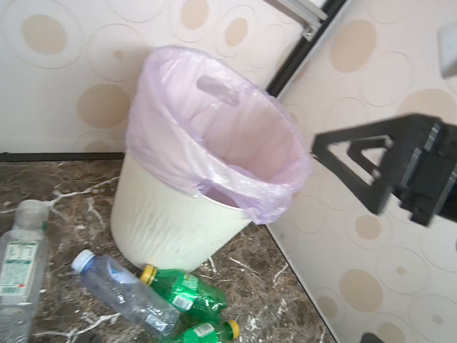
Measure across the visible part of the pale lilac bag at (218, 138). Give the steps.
True size ≈ 23.1 cm
Opposite edges: (137, 86), (298, 190)
Size in pixels = √((298 - 137)² + (190 - 86)²) = 192 px
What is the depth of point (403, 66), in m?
0.542
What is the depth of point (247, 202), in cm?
31.8
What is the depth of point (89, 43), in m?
0.431
